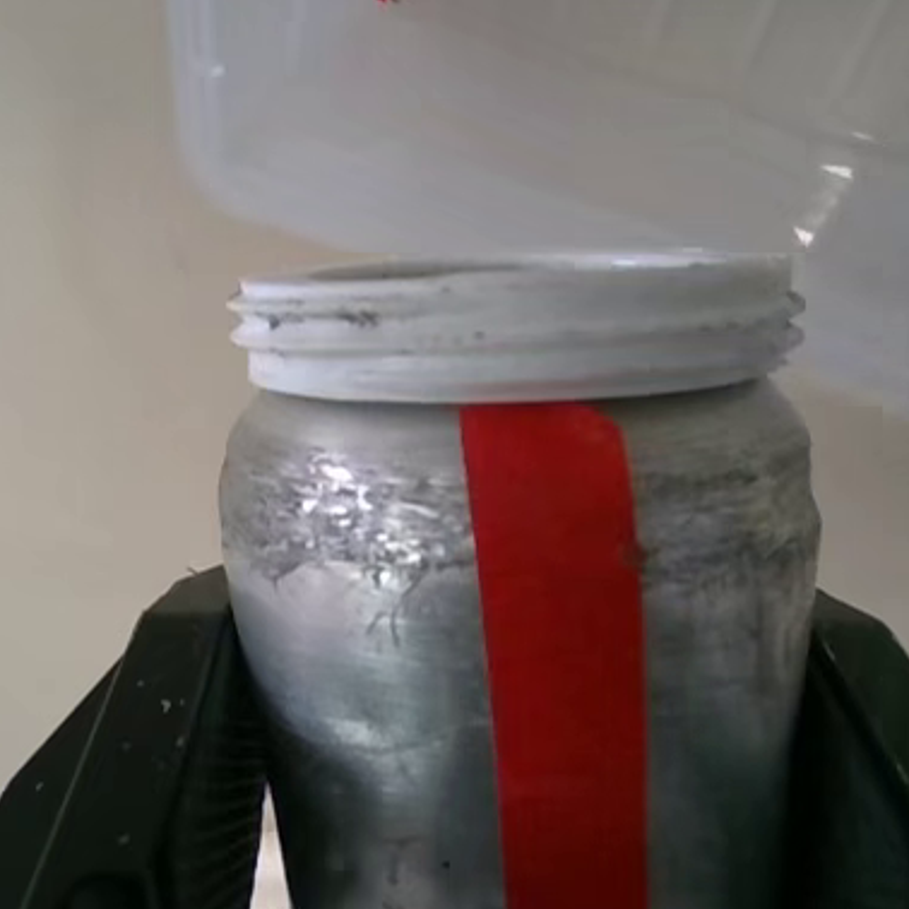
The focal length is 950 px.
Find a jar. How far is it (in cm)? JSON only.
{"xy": [518, 741], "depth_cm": 6.2}
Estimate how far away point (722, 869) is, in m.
0.07
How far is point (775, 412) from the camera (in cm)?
6.7
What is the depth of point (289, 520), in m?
0.07
